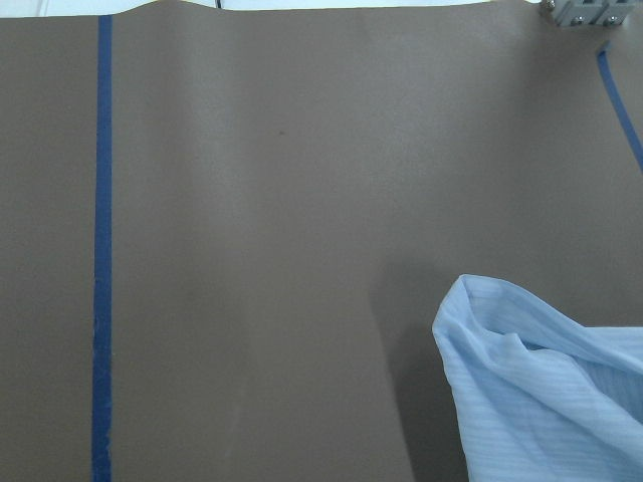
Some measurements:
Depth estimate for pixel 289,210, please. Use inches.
12.4 in
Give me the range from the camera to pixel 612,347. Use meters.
0.288 m
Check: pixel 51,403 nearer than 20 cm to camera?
No
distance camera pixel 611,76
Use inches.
15.4 in
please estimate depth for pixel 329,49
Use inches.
14.5 in
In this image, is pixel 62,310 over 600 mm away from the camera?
No
